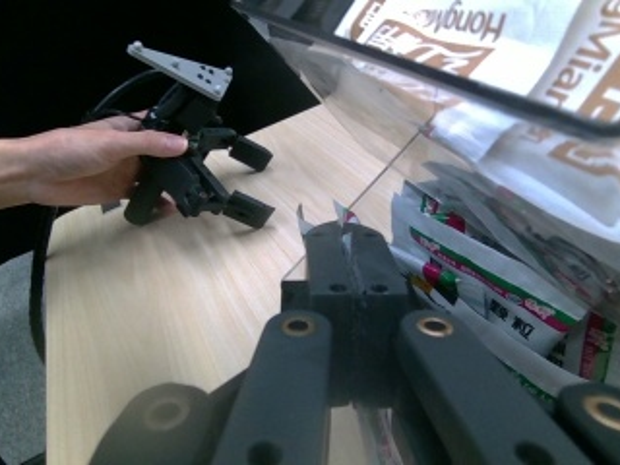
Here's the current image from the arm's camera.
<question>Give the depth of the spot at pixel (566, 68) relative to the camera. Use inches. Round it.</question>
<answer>3 inches</answer>
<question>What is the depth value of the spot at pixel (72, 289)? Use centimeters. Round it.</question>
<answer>36 centimeters</answer>
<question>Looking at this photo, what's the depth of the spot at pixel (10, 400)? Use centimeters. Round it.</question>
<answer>120 centimeters</answer>
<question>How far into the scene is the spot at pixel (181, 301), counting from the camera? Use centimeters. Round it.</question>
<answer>32 centimeters</answer>
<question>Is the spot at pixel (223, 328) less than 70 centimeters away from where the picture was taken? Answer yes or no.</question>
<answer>Yes</answer>
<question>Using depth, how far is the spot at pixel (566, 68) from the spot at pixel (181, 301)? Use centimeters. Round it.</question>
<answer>30 centimeters</answer>
